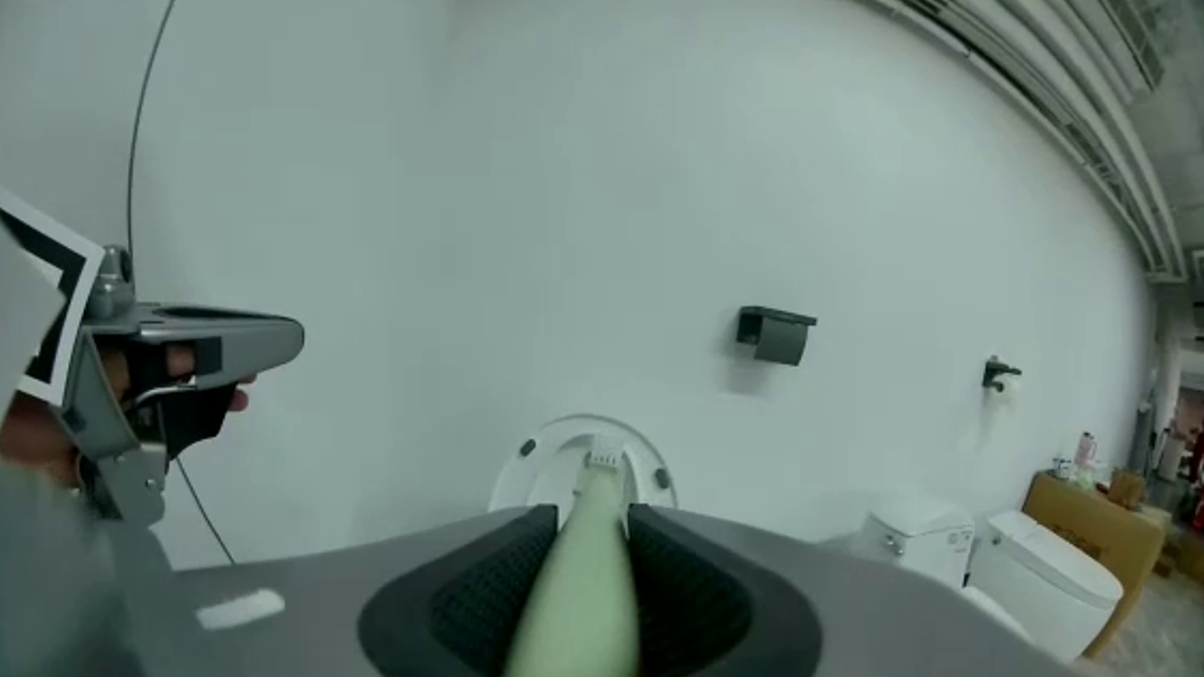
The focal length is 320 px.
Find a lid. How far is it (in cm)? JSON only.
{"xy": [525, 459], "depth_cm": 58.7}
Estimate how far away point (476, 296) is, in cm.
87.9
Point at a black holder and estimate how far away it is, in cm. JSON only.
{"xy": [776, 331], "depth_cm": 72.4}
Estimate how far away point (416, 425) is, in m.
0.915
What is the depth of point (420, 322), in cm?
89.8
